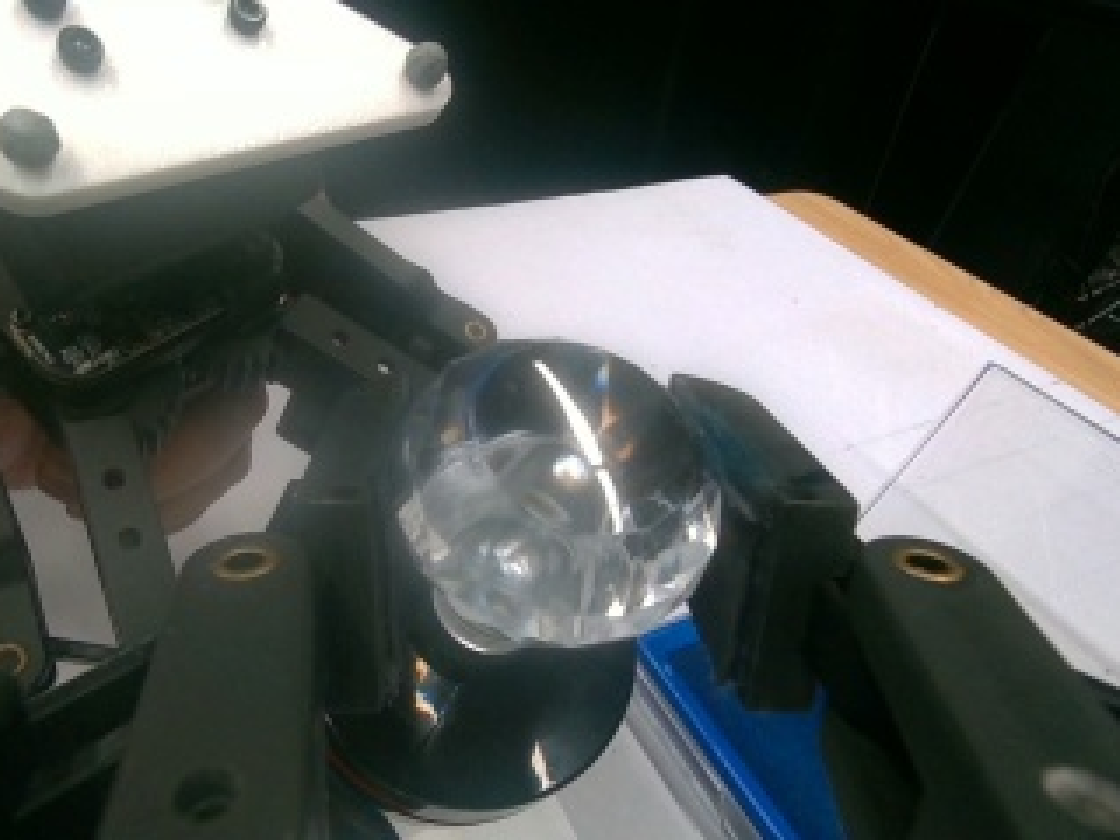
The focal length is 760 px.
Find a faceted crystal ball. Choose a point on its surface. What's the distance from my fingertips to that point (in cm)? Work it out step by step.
Where the fingertips would meet: pixel (538, 464), depth ≈ 11.2 cm
Faceted crystal ball: pixel (558, 502), depth ≈ 7.6 cm
Forward = object depth - fingertip depth = 7.6 - 11.2 = -3.6 cm
Right of the fingertips ≈ -0.1 cm
Down from the fingertips ≈ 0.2 cm
Distance = √(forward² + right² + down²) = √((-3.6)² + (-0.1)² + 0.2²) = 3.6 cm
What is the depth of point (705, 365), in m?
0.377
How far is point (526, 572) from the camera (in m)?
0.074
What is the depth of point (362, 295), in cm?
15.3
